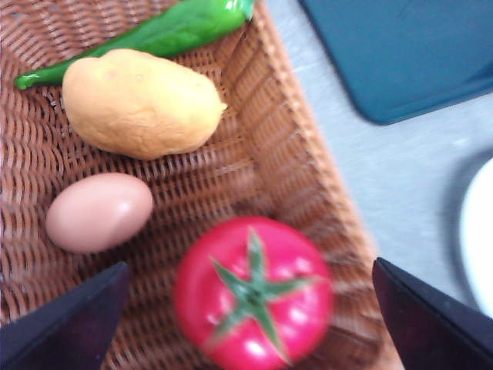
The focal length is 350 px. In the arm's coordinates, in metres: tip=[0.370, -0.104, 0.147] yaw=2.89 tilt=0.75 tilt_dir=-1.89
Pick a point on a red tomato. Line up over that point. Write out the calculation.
Red tomato: at (253, 294)
Going straight down, the gripper lands at: (248, 284)
Gap right in the picture ≈ 0.002 m
Gap up in the picture ≈ -0.004 m
Picture right, in the arm's axes = (cos(yaw), sin(yaw)) = (cos(2.89), sin(2.89)) = (-0.969, 0.249)
Picture up, in the arm's axes = (-sin(yaw), cos(yaw)) = (-0.249, -0.969)
Move = gap right × picture right + gap up × picture up = 0.002 × (-0.969, 0.249) + (-0.004) × (-0.249, -0.969) = (-0.001, 0.004) m
Target = tip + move = (0.370, -0.104) + (-0.001, 0.004) = (0.369, -0.100) m
Distance to move = √((-0.001)² + 0.004²) = 0.004 m
Lined up to begin with (within 0.02 m)? 0.004 < 0.02, so yes
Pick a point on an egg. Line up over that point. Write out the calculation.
Egg: at (99, 212)
Going straight down, the gripper lands at: (248, 284)
Gap right in the picture ≈ -0.083 m
Gap up in the picture ≈ 0.044 m
Picture right, in the arm's axes = (cos(yaw), sin(yaw)) = (cos(2.89), sin(2.89)) = (-0.969, 0.249)
Picture up, in the arm's axes = (-sin(yaw), cos(yaw)) = (-0.249, -0.969)
Move = gap right × picture right + gap up × picture up = -0.083 × (-0.969, 0.249) + 0.044 × (-0.249, -0.969) = (0.069, -0.063) m
Target = tip + move = (0.370, -0.104) + (0.069, -0.063) = (0.439, -0.167) m
Distance to move = √(0.069² + (-0.063)²) = 0.093 m
Lined up to begin with (within 0.02 m)? 0.093 ≥ 0.02, so no
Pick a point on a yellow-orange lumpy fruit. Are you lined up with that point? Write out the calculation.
Yellow-orange lumpy fruit: at (141, 102)
Going straight down, the gripper lands at: (248, 284)
Gap right in the picture ≈ -0.061 m
Gap up in the picture ≈ 0.102 m
Picture right, in the arm's axes = (cos(yaw), sin(yaw)) = (cos(2.89), sin(2.89)) = (-0.969, 0.249)
Picture up, in the arm's axes = (-sin(yaw), cos(yaw)) = (-0.249, -0.969)
Move = gap right × picture right + gap up × picture up = -0.061 × (-0.969, 0.249) + 0.102 × (-0.249, -0.969) = (0.034, -0.114) m
Target = tip + move = (0.370, -0.104) + (0.034, -0.114) = (0.404, -0.218) m
Distance to move = √(0.034² + (-0.114)²) = 0.119 m
Lined up (within 0.02 m)? 0.119 ≥ 0.02, so no
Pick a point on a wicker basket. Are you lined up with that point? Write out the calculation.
Wicker basket: at (292, 147)
Going straight down, the gripper lands at: (248, 284)
Gap right in the picture ≈ 0.029 m
Gap up in the picture ≈ 0.088 m
Picture right, in the arm's axes = (cos(yaw), sin(yaw)) = (cos(2.89), sin(2.89)) = (-0.969, 0.249)
Picture up, in the arm's axes = (-sin(yaw), cos(yaw)) = (-0.249, -0.969)
Move = gap right × picture right + gap up × picture up = 0.029 × (-0.969, 0.249) + 0.088 × (-0.249, -0.969) = (-0.050, -0.078) m
Target = tip + move = (0.370, -0.104) + (-0.050, -0.078) = (0.320, -0.182) m
Distance to move = √((-0.050)² + (-0.078)²) = 0.093 m
Lined up (within 0.02 m)? 0.093 ≥ 0.02, so no
